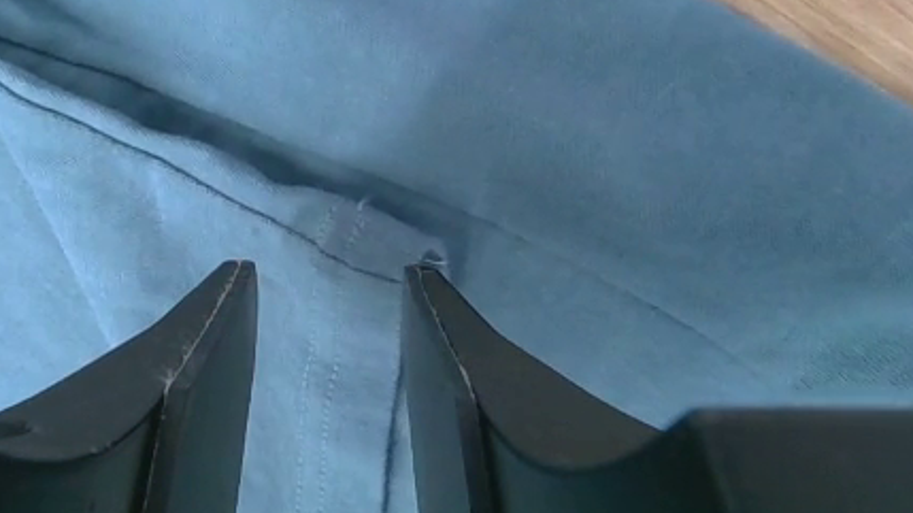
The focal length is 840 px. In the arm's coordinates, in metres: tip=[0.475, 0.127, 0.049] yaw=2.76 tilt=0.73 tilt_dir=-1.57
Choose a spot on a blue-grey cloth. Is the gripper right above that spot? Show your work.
Blue-grey cloth: at (60, 9)
Going straight down, the gripper lands at: (365, 246)
Offset right in the image ≈ -0.073 m
Offset up in the image ≈ 0.048 m
Image right, in the arm's axes = (cos(yaw), sin(yaw)) = (cos(2.76), sin(2.76)) = (-0.928, 0.372)
Image up, in the arm's axes = (-sin(yaw), cos(yaw)) = (-0.372, -0.928)
Move = offset right × image right + offset up × image up = -0.073 × (-0.928, 0.372) + 0.048 × (-0.372, -0.928) = (0.050, -0.072) m
Goal = tip + move = (0.475, 0.127) + (0.050, -0.072) = (0.525, 0.055) m
Length of the move = √(0.050² + (-0.072)²) = 0.088 m
Lined up (within 0.02 m)? 0.088 ≥ 0.02, so no
